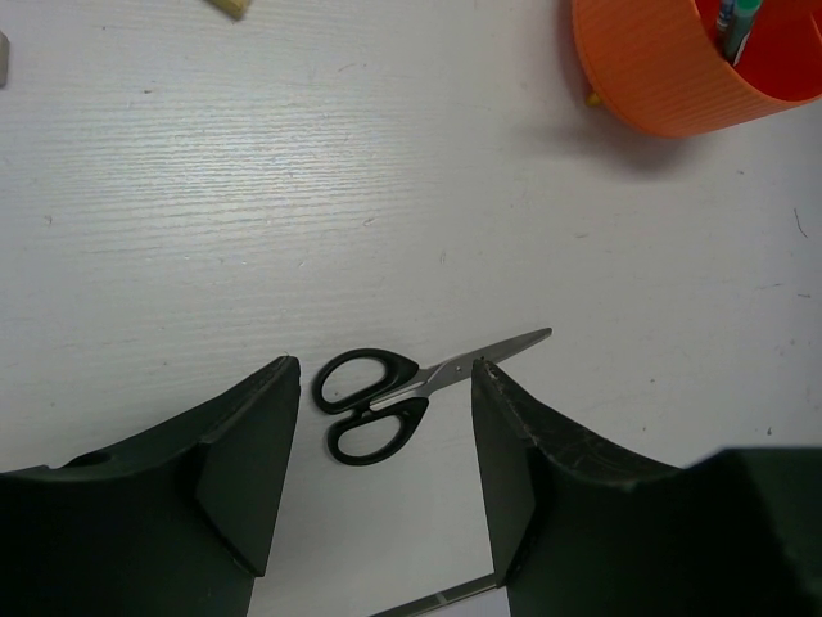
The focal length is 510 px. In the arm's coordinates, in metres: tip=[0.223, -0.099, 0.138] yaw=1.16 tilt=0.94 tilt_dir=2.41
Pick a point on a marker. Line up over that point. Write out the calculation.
Marker: at (732, 52)
Going straight down, the gripper lands at: (297, 341)
Gap right in the image ≈ 0.197 m
Gap up in the image ≈ 0.146 m
Image right, in the arm's axes = (cos(yaw), sin(yaw)) = (cos(1.16), sin(1.16)) = (0.399, 0.917)
Image up, in the arm's axes = (-sin(yaw), cos(yaw)) = (-0.917, 0.399)
Move = gap right × image right + gap up × image up = 0.197 × (0.399, 0.917) + 0.146 × (-0.917, 0.399) = (-0.055, 0.239) m
New position = tip + move = (0.223, -0.099) + (-0.055, 0.239) = (0.168, 0.140) m
Length of the move = √((-0.055)² + 0.239²) = 0.245 m
Lined up before the move (within 0.02 m)? 0.245 ≥ 0.02, so no
